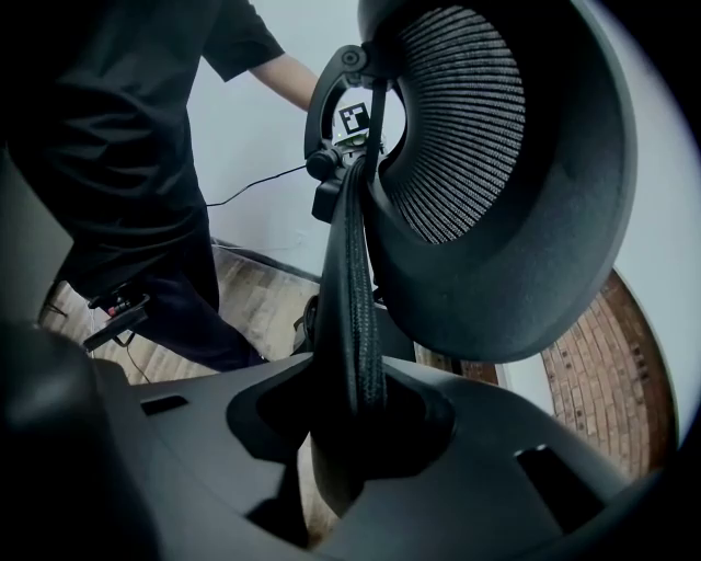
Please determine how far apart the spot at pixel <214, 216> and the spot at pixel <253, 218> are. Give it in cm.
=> 38.9 centimetres.
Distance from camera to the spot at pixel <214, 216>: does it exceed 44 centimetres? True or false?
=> True.
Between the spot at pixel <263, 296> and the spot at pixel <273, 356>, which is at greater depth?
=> The spot at pixel <263, 296>.
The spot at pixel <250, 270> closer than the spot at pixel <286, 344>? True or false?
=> False.
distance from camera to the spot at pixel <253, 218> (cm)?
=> 101.0 centimetres.
